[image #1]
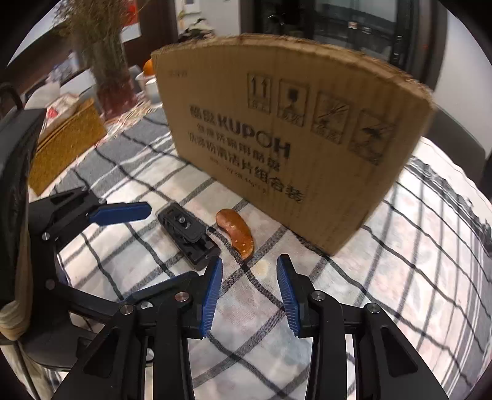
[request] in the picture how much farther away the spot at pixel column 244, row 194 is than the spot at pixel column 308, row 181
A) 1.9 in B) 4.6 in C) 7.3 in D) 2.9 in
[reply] D) 2.9 in
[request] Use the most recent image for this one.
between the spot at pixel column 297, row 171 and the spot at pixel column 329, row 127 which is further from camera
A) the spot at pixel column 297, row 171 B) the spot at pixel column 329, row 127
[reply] A) the spot at pixel column 297, row 171
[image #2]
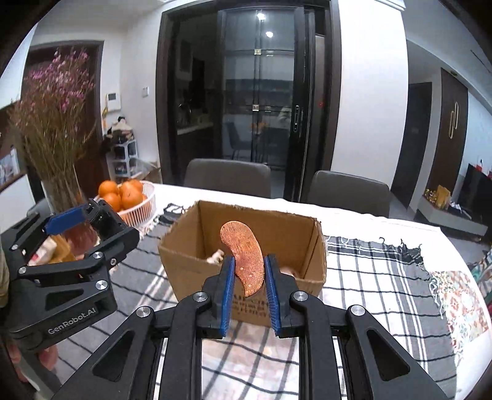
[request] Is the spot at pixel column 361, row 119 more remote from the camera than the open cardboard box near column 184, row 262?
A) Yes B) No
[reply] A) Yes
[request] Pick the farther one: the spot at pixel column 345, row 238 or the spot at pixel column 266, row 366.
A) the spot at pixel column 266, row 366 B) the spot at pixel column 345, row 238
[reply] B) the spot at pixel column 345, row 238
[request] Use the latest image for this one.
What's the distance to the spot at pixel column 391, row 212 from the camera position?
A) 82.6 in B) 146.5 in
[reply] A) 82.6 in
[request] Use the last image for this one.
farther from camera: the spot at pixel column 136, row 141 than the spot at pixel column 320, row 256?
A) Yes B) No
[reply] A) Yes
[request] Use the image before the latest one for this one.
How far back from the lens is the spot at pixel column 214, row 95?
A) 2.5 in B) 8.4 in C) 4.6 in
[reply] C) 4.6 in
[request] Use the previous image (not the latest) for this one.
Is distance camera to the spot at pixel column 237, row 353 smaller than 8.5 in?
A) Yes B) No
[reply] A) Yes
